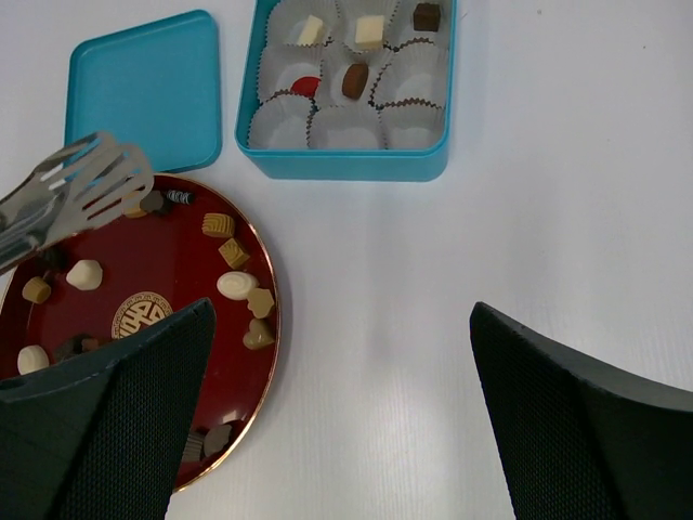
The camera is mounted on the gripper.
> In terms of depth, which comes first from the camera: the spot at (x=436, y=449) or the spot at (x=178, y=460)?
The spot at (x=178, y=460).
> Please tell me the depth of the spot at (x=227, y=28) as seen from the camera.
Approx. 46.6 centimeters.
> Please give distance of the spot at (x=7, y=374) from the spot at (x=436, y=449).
Approx. 41.8 centimeters.
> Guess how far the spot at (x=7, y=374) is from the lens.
Approx. 41.5 centimeters.
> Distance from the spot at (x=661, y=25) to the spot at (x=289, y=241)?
Approx. 38.2 centimeters.
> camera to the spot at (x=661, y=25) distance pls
Approx. 37.0 centimeters.
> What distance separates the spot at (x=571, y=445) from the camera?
Approx. 8.3 centimeters.
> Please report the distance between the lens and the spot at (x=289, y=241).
Approx. 40.1 centimeters.
